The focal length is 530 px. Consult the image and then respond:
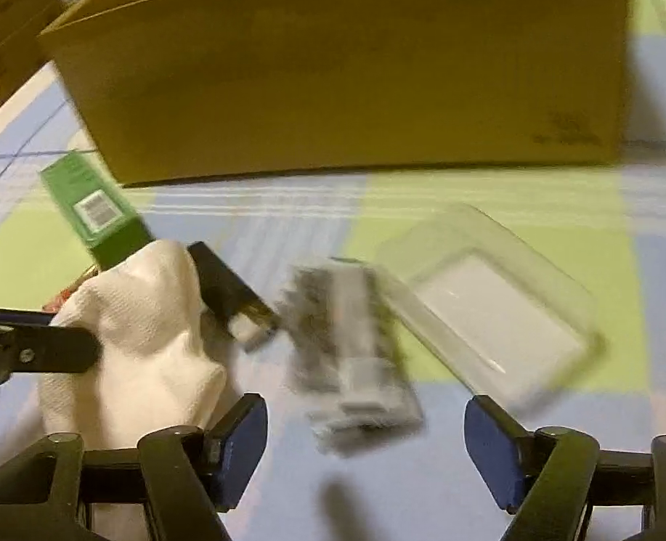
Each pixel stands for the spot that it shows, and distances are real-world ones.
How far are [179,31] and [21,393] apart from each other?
213mm

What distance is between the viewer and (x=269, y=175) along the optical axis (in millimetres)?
342

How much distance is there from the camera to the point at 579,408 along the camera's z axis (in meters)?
0.20

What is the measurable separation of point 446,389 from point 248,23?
20.1 cm

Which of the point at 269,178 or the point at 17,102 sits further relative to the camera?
the point at 17,102

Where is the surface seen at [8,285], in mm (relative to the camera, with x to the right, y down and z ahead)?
(-222, 10, 325)

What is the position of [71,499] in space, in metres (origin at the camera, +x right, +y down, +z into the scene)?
(-0.039, 0.033, 0.068)

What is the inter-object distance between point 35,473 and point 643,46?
1.564ft

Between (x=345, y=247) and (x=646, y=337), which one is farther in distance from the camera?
(x=345, y=247)

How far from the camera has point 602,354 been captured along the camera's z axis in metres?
0.21

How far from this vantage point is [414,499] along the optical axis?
0.611 ft

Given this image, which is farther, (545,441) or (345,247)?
(345,247)

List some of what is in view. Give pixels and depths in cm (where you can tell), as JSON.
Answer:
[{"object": "clear plastic case", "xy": [489, 303]}, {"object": "grey-and-white packet", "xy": [351, 354], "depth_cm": 20.8}]

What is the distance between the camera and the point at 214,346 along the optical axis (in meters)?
0.26

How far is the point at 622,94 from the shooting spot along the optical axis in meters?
0.25

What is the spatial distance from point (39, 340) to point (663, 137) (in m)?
0.35

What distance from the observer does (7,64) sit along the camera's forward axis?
108.6 centimetres

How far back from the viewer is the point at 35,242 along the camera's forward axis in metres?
0.35
